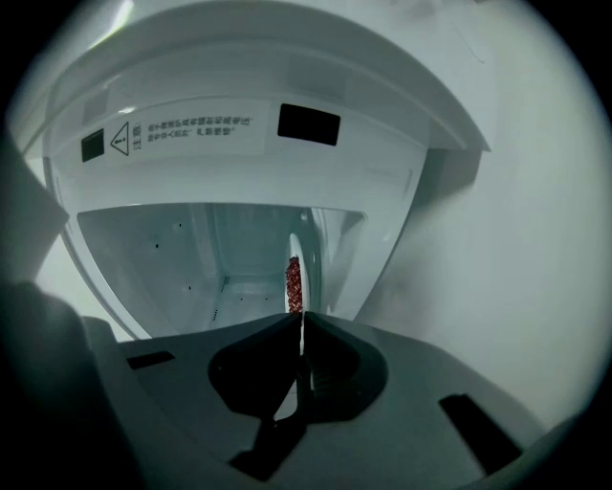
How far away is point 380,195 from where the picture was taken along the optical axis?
65 mm

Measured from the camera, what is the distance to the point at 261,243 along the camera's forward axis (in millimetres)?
348

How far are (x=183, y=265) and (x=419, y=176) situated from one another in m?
0.320

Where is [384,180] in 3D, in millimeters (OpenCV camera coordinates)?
(37, -30, 61)

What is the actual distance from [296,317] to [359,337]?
4.7 cm

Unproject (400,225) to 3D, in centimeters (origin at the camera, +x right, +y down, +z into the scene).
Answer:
(5.5, -1.1, 7.8)

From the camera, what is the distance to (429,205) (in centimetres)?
7.5

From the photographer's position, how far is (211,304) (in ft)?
0.911

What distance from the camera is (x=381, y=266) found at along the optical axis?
0.094 m

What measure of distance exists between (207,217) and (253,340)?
0.952 ft

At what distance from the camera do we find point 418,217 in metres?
0.084

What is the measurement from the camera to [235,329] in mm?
67

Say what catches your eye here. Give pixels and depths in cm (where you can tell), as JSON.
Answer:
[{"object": "warning label", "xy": [192, 129], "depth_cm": 3.4}, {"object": "food", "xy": [295, 286]}]

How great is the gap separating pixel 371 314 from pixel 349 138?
0.147 m

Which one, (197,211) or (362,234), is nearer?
(362,234)

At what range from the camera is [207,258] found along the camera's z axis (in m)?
0.280

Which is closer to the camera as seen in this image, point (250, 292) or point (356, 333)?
point (356, 333)

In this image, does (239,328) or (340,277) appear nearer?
(239,328)
